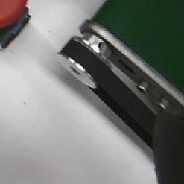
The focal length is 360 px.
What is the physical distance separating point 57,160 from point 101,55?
3.77 inches

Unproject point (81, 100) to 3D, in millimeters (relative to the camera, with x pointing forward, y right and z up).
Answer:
(260, -7, -6)

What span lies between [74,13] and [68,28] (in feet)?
0.04

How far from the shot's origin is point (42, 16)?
0.836 ft

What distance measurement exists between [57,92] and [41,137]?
0.107 ft

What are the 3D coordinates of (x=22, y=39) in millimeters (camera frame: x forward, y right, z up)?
(252, -48, 37)

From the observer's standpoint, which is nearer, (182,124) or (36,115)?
(182,124)

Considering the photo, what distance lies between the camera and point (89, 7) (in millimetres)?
262

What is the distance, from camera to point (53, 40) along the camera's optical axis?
0.841ft

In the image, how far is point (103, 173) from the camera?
261 millimetres

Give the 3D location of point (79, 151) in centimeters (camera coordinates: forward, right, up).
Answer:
(25.8, -0.9, -4.1)

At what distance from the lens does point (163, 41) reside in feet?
0.65

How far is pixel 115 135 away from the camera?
264mm

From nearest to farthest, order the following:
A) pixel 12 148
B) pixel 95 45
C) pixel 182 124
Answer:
1. pixel 182 124
2. pixel 95 45
3. pixel 12 148

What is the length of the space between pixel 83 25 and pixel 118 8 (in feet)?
0.07

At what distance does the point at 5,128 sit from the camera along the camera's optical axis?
247 mm

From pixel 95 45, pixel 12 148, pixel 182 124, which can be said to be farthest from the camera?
pixel 12 148

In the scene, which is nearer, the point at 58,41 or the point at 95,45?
the point at 95,45

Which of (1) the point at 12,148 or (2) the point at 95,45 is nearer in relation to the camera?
(2) the point at 95,45

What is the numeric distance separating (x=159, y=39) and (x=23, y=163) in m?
0.12

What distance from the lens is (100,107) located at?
0.862ft

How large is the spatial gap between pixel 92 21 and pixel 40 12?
73 millimetres

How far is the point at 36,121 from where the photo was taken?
0.828 ft
